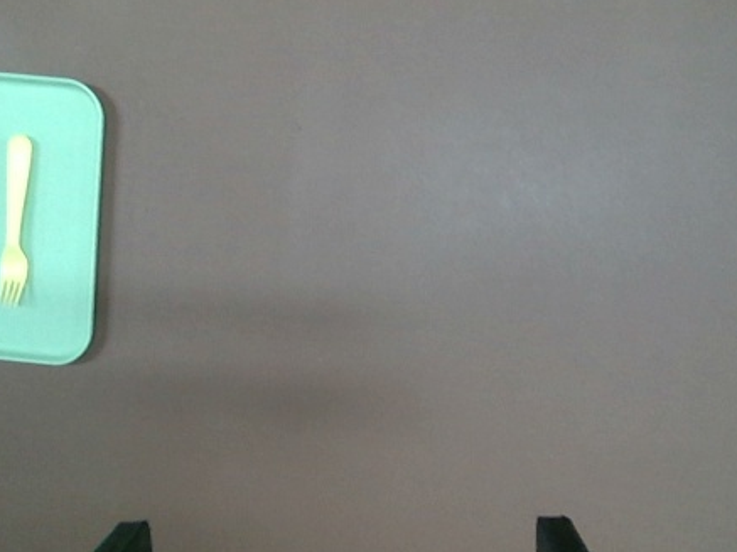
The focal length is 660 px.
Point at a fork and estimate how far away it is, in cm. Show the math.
Location: (19, 149)
Endpoints: (11, 306), (22, 136)
Span in the image = sqrt((22 - 11)^2 + (306 - 136)^2) = 170 px
Actual span ≈ 16.0 cm
Depth = focal length * actual span / span in the image = 660 * 16.0 / 170 = 62.1 cm
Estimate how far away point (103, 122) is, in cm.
59.8
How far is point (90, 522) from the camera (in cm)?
63.7
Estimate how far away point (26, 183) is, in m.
0.605
